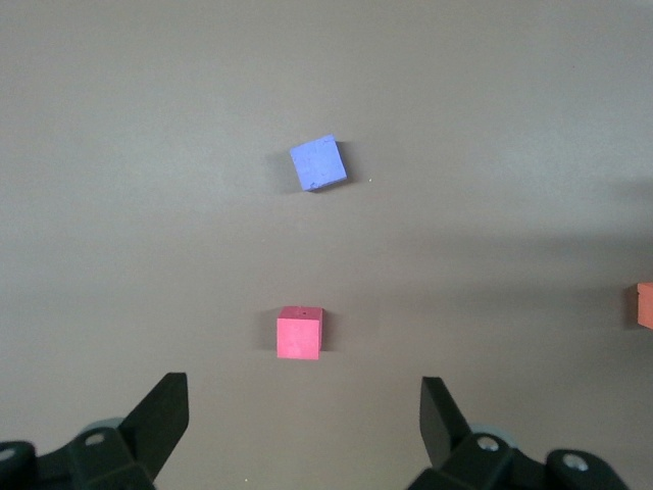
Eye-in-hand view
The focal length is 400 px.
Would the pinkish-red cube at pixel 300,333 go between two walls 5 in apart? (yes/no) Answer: yes
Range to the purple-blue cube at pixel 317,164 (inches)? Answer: about 20.4 in
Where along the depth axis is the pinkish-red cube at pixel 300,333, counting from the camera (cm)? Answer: about 55.5 cm
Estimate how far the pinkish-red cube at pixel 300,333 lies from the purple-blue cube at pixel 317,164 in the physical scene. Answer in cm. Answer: about 23.3 cm
